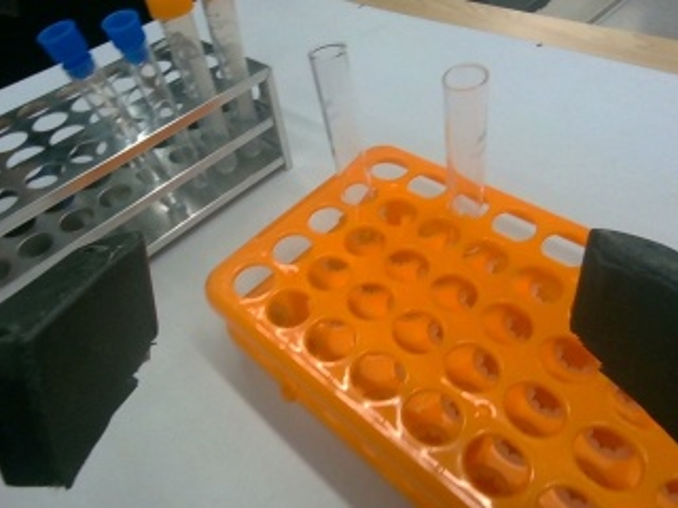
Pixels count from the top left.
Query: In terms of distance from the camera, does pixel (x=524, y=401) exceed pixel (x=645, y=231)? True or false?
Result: False
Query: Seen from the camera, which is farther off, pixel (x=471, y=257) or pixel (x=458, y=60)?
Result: Pixel (x=458, y=60)
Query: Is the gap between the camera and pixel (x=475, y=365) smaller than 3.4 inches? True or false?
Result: False
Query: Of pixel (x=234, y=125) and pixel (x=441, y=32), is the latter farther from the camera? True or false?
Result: True
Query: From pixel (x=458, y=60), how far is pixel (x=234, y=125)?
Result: 8.6 inches
